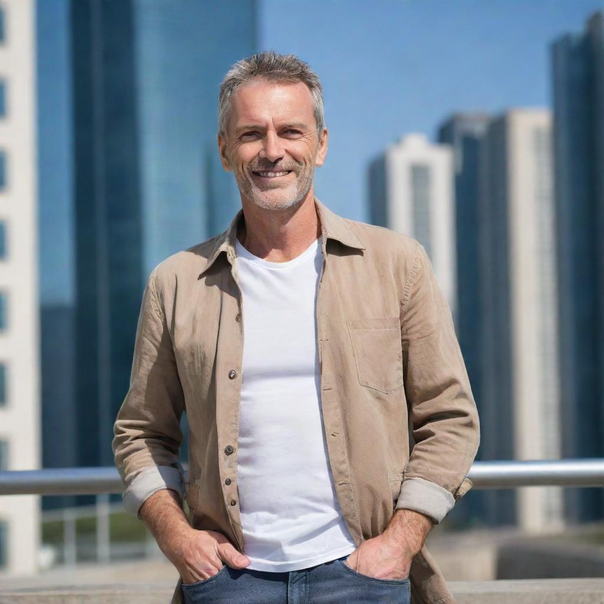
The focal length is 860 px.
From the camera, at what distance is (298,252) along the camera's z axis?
190cm

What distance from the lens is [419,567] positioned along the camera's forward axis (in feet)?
6.01

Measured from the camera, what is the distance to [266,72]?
1.83 m

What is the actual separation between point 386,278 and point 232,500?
22.3 inches

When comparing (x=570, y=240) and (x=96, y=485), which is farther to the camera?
(x=570, y=240)

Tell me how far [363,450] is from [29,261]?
129 feet

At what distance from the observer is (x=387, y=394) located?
179 cm

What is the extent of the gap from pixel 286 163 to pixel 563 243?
233ft

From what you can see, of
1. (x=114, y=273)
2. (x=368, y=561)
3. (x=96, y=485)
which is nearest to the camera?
(x=368, y=561)

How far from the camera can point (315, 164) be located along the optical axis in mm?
1911

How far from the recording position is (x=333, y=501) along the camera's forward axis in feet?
5.69

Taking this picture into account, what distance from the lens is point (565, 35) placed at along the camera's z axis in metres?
71.4

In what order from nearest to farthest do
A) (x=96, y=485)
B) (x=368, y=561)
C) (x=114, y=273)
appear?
(x=368, y=561), (x=96, y=485), (x=114, y=273)

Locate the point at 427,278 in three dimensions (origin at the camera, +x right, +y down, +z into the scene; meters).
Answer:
(0.27, -0.05, 1.84)

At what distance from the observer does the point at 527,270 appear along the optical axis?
78.4 metres

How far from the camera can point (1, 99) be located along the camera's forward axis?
39.2 meters

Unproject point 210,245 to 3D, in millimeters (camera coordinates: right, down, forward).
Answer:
(-214, -134, 2016)

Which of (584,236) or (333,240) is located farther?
(584,236)

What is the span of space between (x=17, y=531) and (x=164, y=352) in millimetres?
39603

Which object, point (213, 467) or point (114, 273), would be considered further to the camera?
point (114, 273)

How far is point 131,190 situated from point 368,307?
61.6 metres

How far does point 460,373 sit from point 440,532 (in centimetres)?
6425

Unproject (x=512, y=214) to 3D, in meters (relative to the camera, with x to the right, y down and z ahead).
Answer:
(19.43, -8.04, 79.31)
